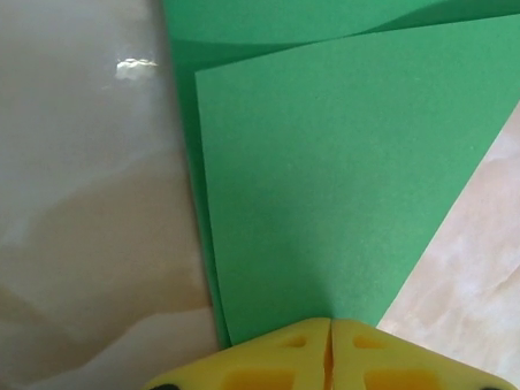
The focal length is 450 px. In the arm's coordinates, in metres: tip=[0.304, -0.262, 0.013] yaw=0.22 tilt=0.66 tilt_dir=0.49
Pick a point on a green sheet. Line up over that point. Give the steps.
Green sheet: at (360, 37)
Where the gripper would land: (328, 337)
Error right in the picture: about 0.007 m
Error up in the picture: about 0.061 m
Picture right, in the arm's axes = (cos(yaw), sin(yaw)) = (cos(0.22), sin(0.22)) = (0.976, 0.218)
Picture up, in the arm's axes = (-sin(yaw), cos(yaw)) = (-0.218, 0.976)
Move = error right * picture right + error up * picture up = 0.007 * (0.976, 0.218) + 0.061 * (-0.218, 0.976) = (-0.006, 0.061) m
Goal = tip + move = (0.304, -0.262) + (-0.006, 0.061) = (0.298, -0.201) m
Distance to move = sqrt((-0.006)^2 + 0.061^2) = 0.061 m
Lined up already (within 0.02 m)? 0.061 >= 0.02, so no
